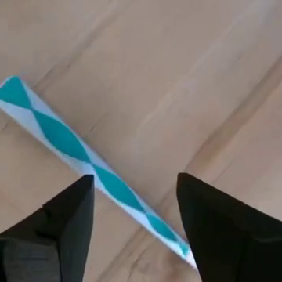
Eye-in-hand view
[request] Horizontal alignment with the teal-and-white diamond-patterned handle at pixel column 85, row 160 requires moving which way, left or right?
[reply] Left.
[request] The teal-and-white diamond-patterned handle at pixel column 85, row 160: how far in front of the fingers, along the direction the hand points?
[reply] 12 millimetres.
